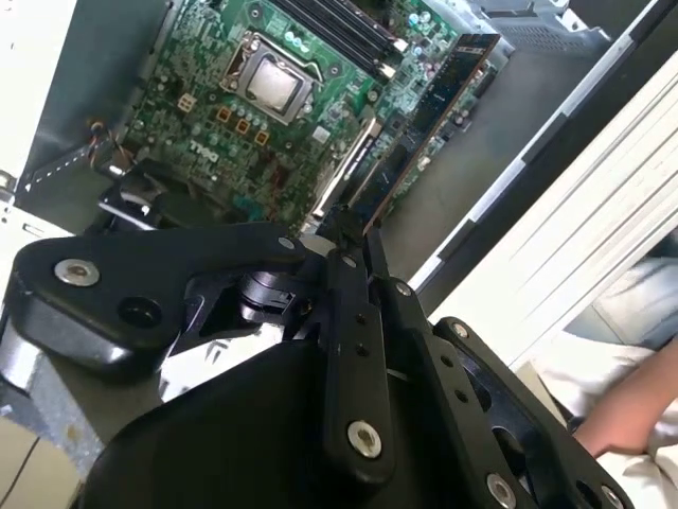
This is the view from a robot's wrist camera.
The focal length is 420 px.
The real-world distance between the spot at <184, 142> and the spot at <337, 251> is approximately 30.2 centimetres.
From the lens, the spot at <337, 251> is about 12.3 centimetres away.
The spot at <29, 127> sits 22.5 centimetres from the camera.
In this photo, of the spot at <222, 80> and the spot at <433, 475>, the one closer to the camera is the spot at <433, 475>.
